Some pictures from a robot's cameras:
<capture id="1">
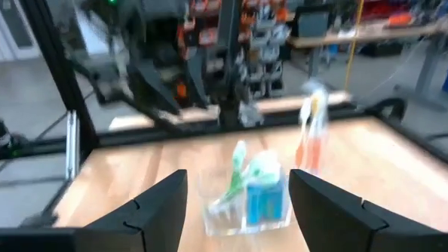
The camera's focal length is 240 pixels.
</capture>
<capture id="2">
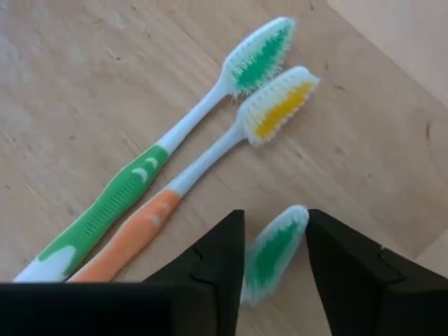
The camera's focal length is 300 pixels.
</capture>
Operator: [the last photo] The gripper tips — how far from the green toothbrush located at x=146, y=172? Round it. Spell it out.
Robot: five centimetres
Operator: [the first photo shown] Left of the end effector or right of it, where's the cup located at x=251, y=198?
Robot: right
